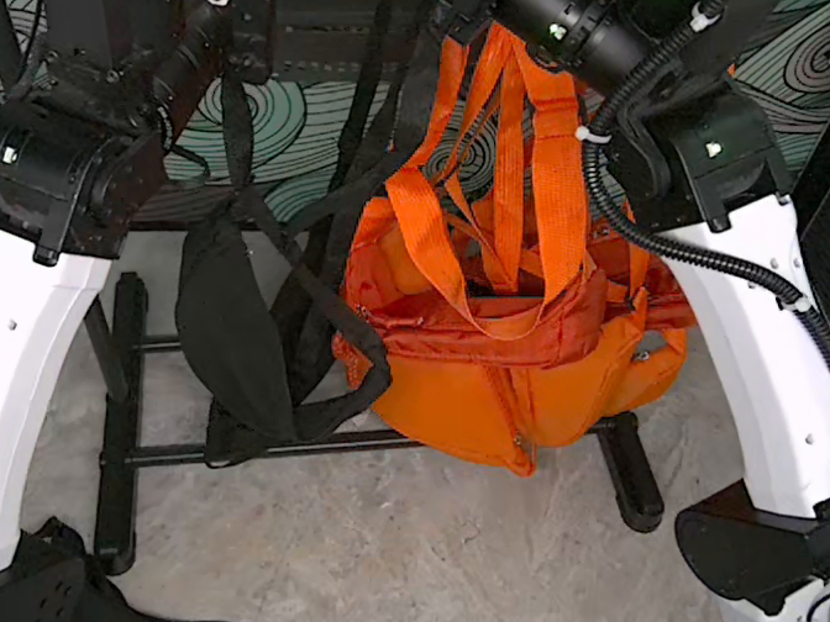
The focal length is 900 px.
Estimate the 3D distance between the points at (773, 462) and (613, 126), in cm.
21.7
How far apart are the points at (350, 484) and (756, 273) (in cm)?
58.4
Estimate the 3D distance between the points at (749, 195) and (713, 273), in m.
0.047
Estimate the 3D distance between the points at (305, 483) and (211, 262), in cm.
32.6
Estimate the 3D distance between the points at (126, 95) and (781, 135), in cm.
101.1
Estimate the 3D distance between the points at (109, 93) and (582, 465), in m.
0.737
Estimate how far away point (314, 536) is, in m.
0.960
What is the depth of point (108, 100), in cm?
45.9
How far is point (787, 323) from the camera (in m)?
0.502
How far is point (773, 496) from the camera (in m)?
0.521
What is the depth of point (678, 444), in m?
1.025
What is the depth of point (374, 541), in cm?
94.6
